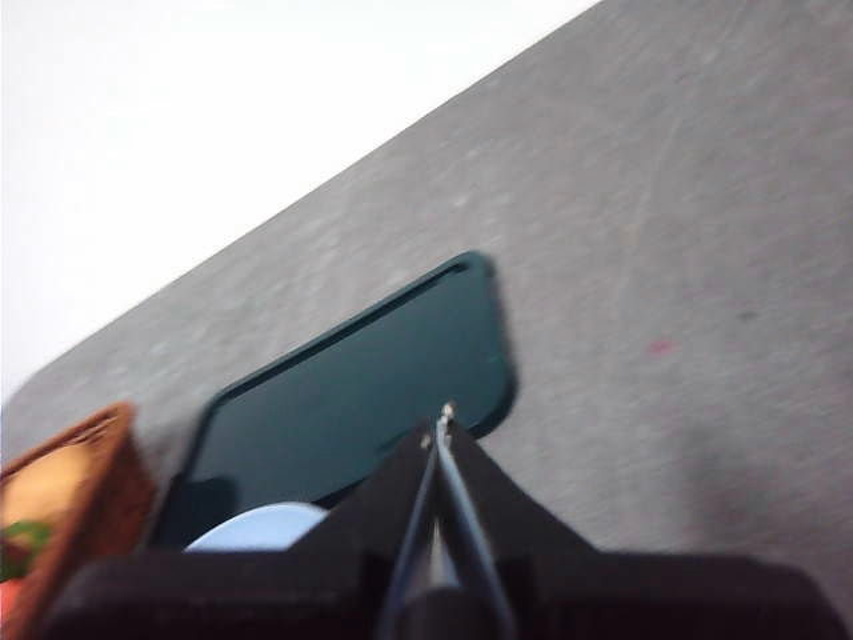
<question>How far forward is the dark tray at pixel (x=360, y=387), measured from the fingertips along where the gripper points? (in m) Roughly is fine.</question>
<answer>0.23</answer>
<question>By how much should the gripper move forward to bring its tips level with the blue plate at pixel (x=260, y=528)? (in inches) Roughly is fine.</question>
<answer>5</answer>
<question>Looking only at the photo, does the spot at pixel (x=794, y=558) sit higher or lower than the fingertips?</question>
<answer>lower</answer>
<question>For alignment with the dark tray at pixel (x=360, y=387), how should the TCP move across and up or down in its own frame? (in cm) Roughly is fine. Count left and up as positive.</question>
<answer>(5, -10)</answer>
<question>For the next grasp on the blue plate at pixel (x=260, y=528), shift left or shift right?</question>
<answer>left</answer>
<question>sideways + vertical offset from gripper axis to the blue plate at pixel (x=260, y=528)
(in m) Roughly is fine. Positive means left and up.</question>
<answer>(0.09, -0.13)</answer>
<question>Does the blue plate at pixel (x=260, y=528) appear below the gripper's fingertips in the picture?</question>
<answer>yes</answer>
